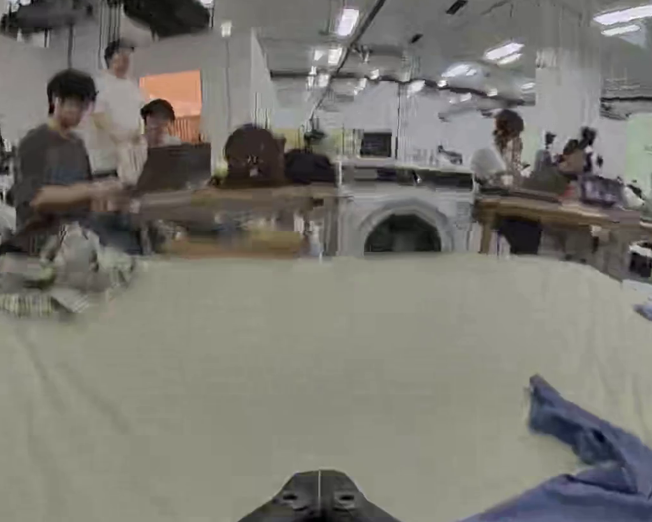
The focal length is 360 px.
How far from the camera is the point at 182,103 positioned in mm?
5520

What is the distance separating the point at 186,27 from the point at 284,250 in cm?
549.6

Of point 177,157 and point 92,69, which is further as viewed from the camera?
point 92,69

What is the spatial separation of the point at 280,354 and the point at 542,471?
0.40 metres

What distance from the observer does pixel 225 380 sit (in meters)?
0.47

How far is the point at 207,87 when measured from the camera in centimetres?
553.2

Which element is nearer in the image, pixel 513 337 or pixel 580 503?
pixel 580 503

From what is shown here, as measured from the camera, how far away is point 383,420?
0.41 metres

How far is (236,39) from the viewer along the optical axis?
5.43 metres

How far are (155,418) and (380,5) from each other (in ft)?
23.53

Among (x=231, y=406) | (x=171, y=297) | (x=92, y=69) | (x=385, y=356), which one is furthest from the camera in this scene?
(x=92, y=69)

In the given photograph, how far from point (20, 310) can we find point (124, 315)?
27.0 centimetres

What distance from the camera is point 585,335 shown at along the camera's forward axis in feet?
2.08

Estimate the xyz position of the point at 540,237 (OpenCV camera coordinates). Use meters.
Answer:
(1.507, -0.206, 2.296)

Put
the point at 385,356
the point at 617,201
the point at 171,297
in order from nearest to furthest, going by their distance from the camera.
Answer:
the point at 385,356, the point at 171,297, the point at 617,201

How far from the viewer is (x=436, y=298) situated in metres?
0.81

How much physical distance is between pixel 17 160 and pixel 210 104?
5045mm

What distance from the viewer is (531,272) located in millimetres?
1047

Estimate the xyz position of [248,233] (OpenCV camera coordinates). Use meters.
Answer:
(-0.427, -0.156, 1.989)

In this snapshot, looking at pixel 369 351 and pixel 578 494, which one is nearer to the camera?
pixel 578 494

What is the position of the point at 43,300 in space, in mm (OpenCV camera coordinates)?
(-606, 63, 624)

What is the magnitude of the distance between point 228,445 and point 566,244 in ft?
8.78

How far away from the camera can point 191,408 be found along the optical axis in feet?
1.33
